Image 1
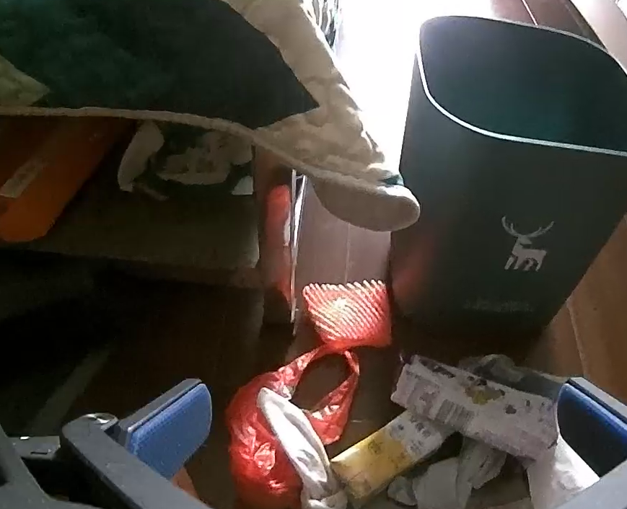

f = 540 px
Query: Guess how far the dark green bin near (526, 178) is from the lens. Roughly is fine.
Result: 14 inches
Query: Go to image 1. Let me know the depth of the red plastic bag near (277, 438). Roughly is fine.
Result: 17 inches
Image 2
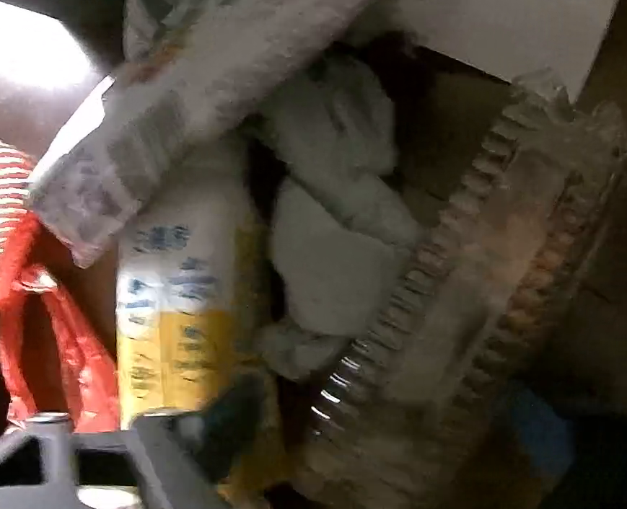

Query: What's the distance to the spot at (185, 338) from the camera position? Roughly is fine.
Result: 6 inches
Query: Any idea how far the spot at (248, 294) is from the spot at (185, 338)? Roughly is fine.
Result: 1 inch
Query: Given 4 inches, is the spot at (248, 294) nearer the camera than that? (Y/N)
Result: N
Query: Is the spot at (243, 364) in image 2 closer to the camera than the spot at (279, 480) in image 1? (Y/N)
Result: Y
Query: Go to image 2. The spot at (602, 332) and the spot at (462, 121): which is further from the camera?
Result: the spot at (462, 121)
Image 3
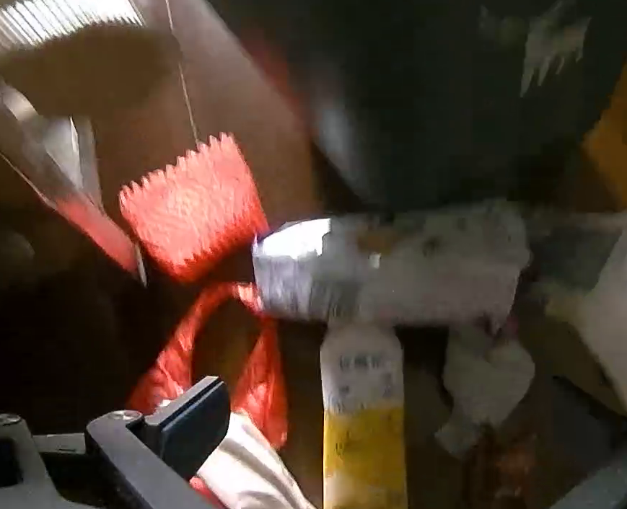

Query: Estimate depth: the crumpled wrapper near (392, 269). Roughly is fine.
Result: 11 inches
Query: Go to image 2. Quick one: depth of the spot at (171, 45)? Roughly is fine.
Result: 6 inches
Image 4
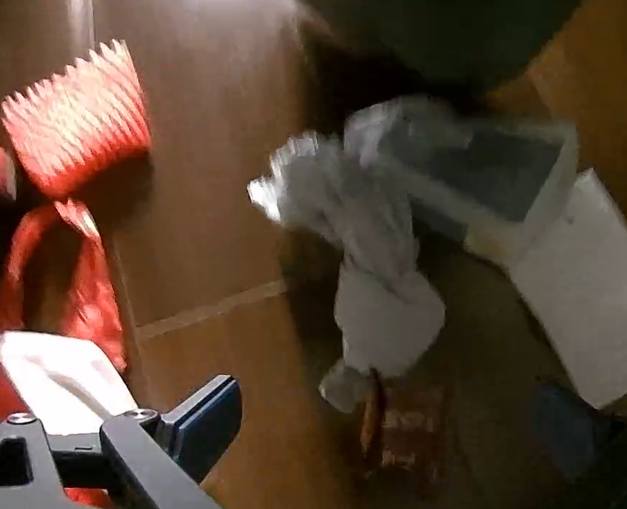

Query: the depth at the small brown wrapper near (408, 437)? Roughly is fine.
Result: 9 inches
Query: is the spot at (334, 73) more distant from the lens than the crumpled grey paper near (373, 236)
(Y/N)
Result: Y
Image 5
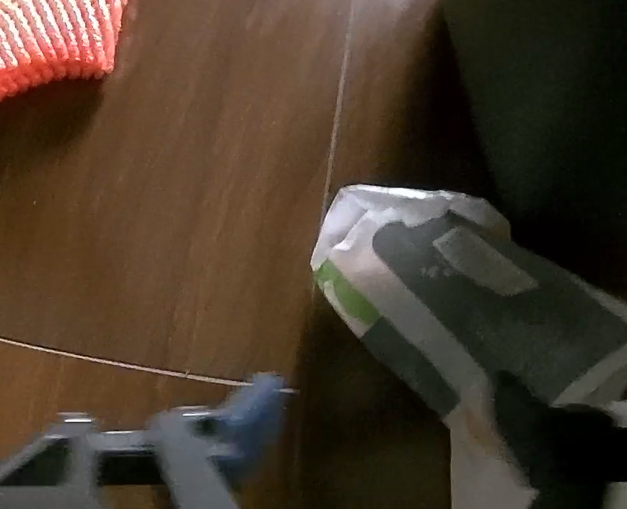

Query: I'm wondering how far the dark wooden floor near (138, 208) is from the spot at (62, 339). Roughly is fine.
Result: 2 inches
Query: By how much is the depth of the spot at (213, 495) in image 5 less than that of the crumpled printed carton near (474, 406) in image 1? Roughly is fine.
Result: 14 inches
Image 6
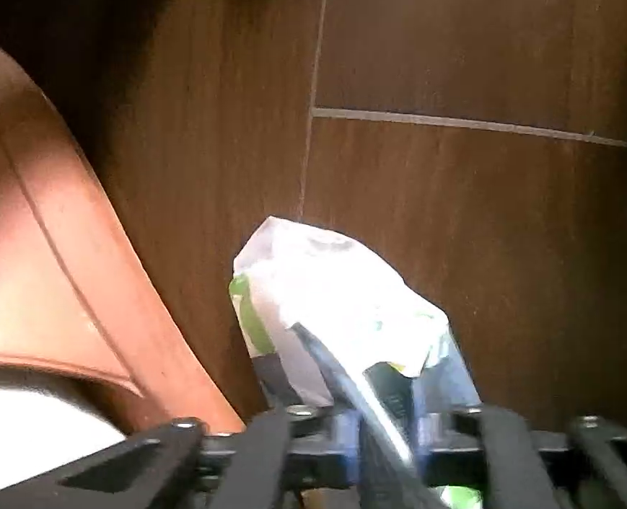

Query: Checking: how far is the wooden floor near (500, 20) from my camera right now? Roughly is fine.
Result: 7 inches
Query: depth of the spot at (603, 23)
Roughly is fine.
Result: 7 inches
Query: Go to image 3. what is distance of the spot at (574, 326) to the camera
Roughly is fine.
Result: 12 inches
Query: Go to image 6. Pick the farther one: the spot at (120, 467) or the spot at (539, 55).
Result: the spot at (539, 55)
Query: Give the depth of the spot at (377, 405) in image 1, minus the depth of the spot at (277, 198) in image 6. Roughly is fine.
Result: 12 inches
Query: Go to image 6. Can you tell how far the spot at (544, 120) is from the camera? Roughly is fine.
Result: 7 inches
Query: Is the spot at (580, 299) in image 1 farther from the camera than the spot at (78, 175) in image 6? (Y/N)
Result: Y
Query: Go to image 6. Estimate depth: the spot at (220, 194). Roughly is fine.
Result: 8 inches
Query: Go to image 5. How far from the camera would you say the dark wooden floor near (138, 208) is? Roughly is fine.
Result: 8 inches
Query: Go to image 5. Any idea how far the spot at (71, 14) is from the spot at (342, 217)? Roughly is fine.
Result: 6 inches
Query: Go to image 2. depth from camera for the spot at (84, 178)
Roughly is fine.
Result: 6 inches
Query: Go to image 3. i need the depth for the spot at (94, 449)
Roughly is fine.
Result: 3 inches
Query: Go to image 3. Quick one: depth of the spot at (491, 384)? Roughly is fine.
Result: 11 inches
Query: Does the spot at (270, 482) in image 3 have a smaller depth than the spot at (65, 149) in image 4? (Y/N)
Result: Y
